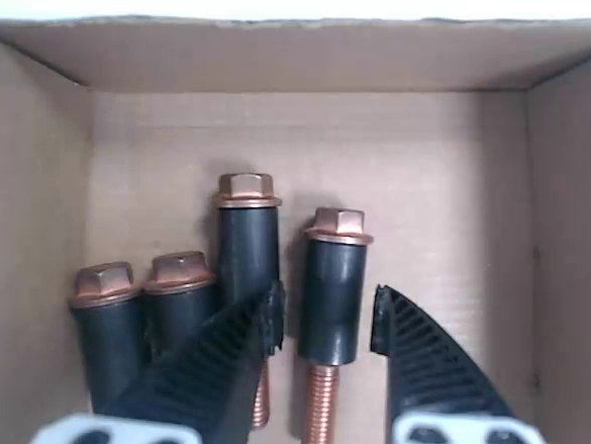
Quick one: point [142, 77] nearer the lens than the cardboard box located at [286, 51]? No.
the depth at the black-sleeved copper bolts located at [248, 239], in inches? 5.5 inches.
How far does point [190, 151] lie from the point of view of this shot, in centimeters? 15.7 centimeters.
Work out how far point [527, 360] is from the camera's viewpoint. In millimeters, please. 159 millimeters.
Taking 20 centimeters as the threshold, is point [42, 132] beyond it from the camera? No.
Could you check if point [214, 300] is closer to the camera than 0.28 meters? Yes.
